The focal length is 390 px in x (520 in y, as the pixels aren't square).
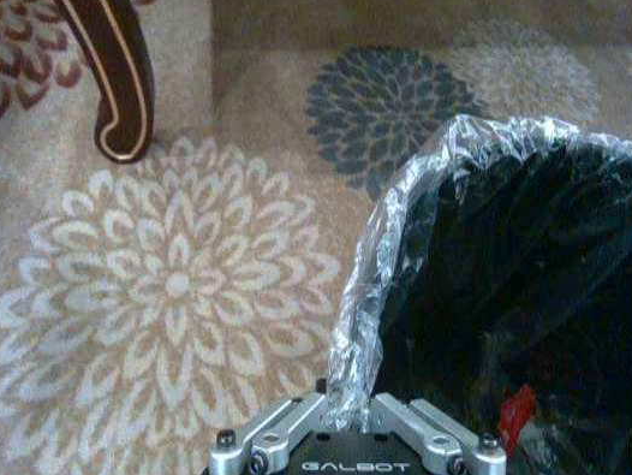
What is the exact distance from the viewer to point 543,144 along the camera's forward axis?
202mm

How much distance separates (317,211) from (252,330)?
18.3 cm

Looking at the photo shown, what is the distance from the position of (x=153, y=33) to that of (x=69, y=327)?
49.4 centimetres

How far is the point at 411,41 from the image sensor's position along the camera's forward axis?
2.837ft

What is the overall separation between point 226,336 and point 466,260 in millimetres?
343

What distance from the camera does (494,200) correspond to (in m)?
0.216

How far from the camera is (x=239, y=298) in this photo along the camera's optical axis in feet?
1.730

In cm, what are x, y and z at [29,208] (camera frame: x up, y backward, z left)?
(3.1, -56.4, 41.2)

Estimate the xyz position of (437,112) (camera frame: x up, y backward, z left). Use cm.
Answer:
(18.3, -76.0, -23.8)

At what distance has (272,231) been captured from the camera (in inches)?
23.10

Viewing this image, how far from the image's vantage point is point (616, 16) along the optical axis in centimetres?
101.6

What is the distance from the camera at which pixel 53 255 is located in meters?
0.533

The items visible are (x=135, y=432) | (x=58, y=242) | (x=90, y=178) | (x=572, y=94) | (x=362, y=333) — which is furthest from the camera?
(x=572, y=94)

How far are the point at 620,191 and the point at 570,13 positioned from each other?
102.6cm

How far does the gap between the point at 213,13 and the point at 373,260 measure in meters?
0.793

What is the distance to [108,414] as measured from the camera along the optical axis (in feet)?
1.451

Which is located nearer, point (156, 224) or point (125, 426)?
point (125, 426)

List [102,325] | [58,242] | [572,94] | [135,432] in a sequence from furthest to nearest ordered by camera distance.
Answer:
[572,94] > [58,242] > [102,325] > [135,432]

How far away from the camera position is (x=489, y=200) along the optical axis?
21.5 centimetres

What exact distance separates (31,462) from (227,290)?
9.99 inches

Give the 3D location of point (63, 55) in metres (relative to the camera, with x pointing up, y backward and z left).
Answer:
(0.249, -0.726, 0.464)

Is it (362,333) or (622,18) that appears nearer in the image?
(362,333)

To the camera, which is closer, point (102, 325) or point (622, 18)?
point (102, 325)
